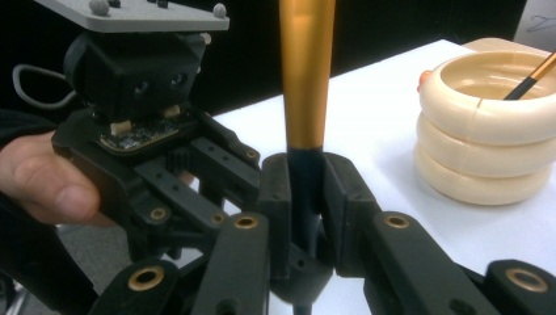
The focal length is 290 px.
measured depth of the gold sleeve @ (306, 72): 0.078 m
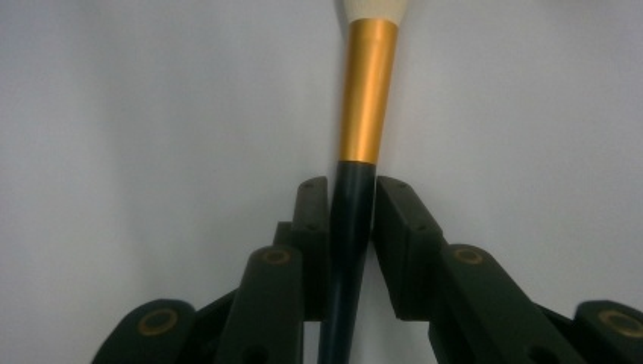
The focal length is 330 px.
measured depth of the point at (461, 147): 0.111 m
